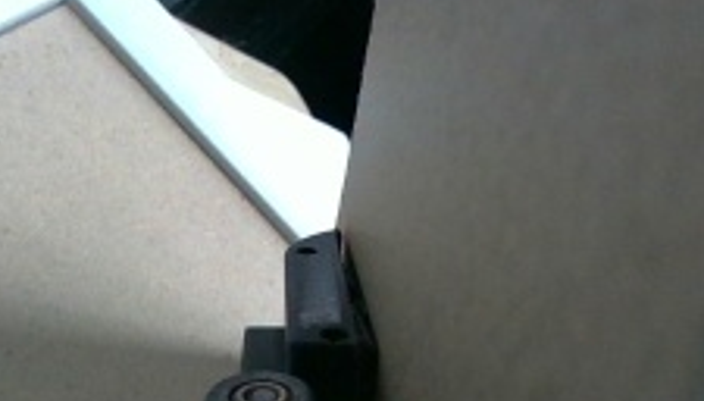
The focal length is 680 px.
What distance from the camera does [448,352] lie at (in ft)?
0.23

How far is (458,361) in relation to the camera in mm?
68

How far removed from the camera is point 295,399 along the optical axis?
72 mm

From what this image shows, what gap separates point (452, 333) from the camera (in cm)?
7.0

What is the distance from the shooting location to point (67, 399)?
0.21 meters

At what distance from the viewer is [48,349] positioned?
215 mm

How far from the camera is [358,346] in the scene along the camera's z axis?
8.6 cm

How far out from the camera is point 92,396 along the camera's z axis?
0.717 feet

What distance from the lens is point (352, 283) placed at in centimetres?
10.6
